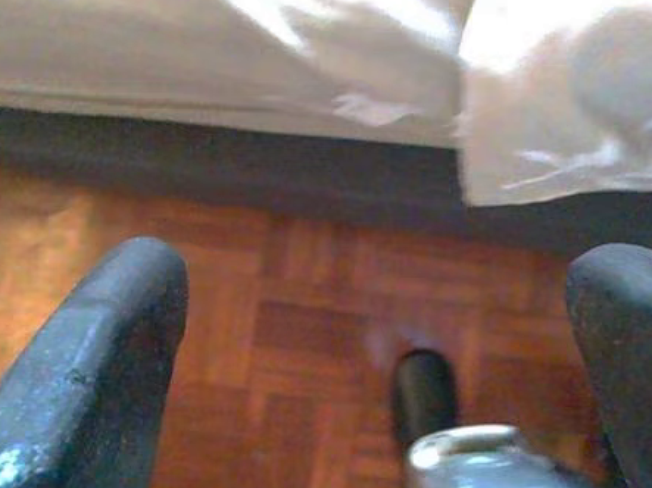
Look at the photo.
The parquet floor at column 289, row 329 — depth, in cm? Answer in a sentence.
From where the picture was taken, the parquet floor at column 289, row 329 is about 68 centimetres away.
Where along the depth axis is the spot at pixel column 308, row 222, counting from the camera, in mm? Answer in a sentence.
The estimated depth of the spot at pixel column 308, row 222 from the camera is 681 millimetres.
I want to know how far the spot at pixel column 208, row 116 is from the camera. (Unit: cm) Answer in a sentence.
Along the camera's viewing axis, the spot at pixel column 208, row 116 is 37 centimetres out.
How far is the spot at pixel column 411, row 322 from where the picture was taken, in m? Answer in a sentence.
In this image, the depth of the spot at pixel column 411, row 322 is roughly 0.67 metres.
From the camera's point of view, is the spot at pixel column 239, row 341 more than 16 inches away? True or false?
True
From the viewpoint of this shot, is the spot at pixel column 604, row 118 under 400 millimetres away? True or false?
True
